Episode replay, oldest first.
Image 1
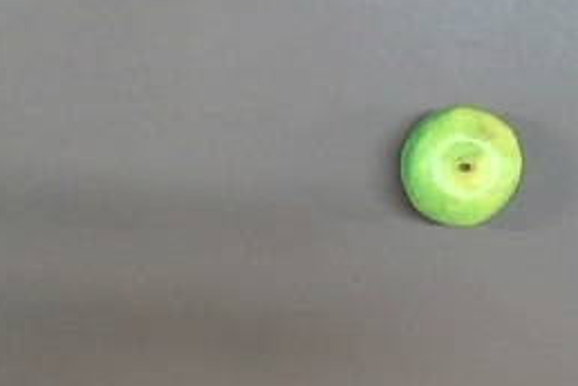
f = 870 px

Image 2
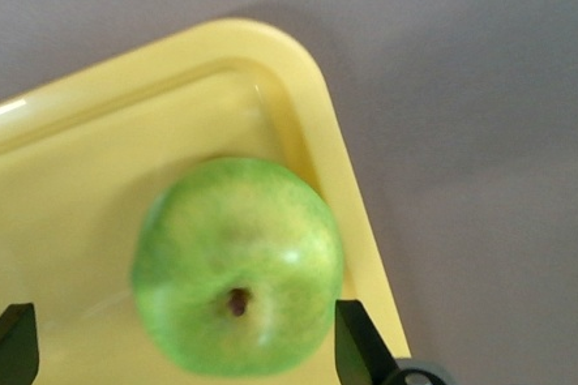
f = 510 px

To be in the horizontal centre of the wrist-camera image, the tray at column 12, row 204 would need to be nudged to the right.
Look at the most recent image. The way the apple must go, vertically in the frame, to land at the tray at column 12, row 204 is up.
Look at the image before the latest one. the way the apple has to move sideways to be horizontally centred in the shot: left.
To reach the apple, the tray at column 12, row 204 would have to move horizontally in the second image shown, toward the right.
